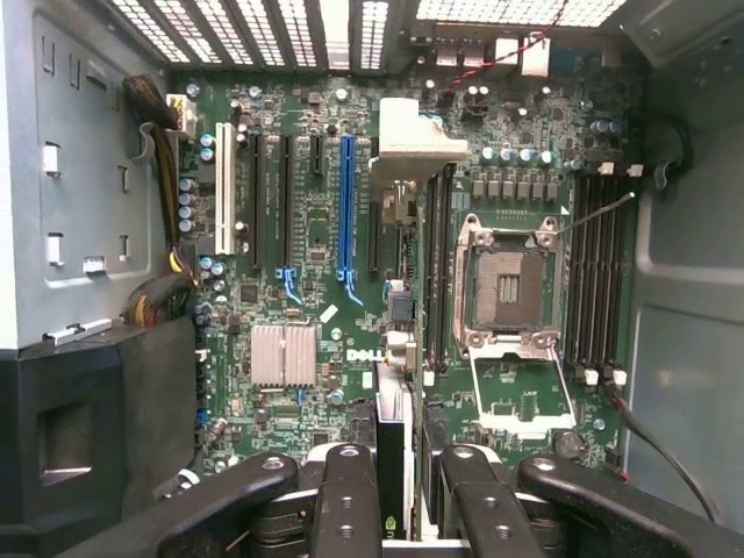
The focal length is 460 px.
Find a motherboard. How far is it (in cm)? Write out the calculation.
Position in the image: (323, 262)
Opposite edges: (198, 263), (632, 257)
Size in the image = √((632 − 198)² + (263 − 257)²) = 434 px
Actual size ≈ 30.5 cm
Distance = focal length × actual size / size in the image = 460 × 30.5 / 434 = 32.3 cm
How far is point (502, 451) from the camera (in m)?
0.336
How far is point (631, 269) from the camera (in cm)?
32.8
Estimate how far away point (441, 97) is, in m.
0.304
